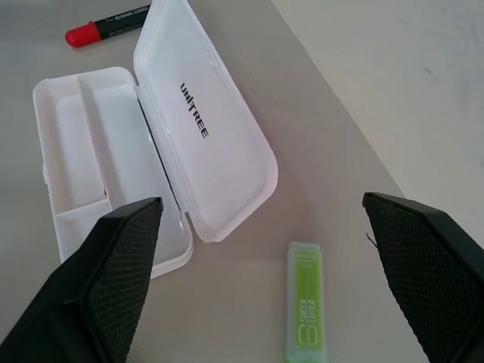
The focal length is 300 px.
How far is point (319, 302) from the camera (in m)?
0.199
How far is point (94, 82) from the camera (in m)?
0.282
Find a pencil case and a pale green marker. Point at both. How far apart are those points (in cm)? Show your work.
Pencil case: pixel (203, 143), depth ≈ 20.5 cm
Pale green marker: pixel (305, 312), depth ≈ 19.5 cm
Difference across the image ≈ 13.1 cm
Depth difference = 20.5 - 19.5 = 1.0 cm
Distance = √(difference across the image² + depth difference²) = √(13.1² + 1.0²) = 13.1 cm
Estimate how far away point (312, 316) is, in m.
0.194
